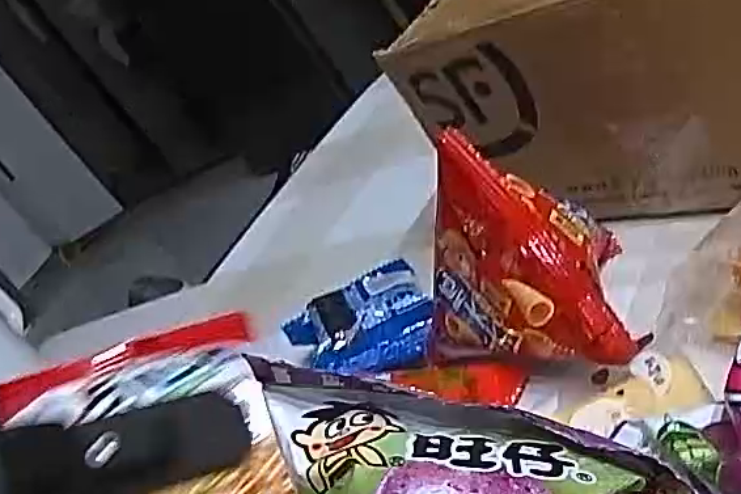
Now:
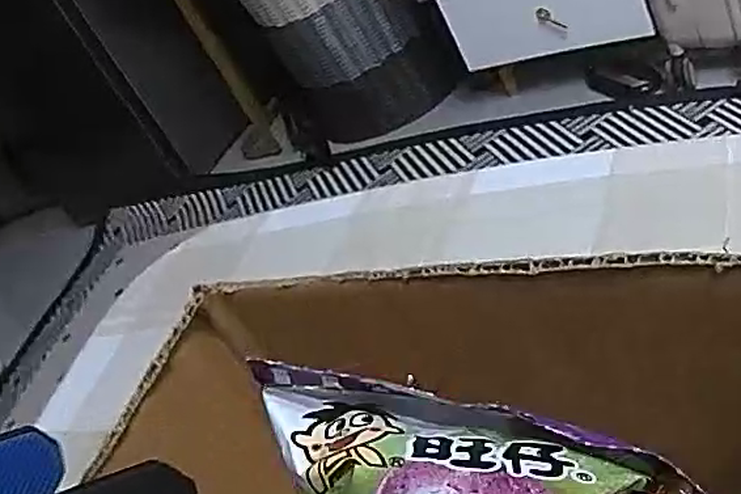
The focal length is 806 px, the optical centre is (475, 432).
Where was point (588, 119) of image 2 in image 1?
hidden
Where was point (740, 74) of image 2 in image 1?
out of view
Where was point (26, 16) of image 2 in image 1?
out of view
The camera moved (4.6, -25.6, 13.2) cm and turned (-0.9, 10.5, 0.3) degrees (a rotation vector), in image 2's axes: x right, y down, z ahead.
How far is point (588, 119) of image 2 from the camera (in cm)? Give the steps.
Same point in image 1: hidden, so can't triangulate
Depth by eye ≈ 153.9 cm
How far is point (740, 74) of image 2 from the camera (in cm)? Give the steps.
Same point in image 1: out of view, so can't triangulate
Depth by eye ≈ 149.0 cm
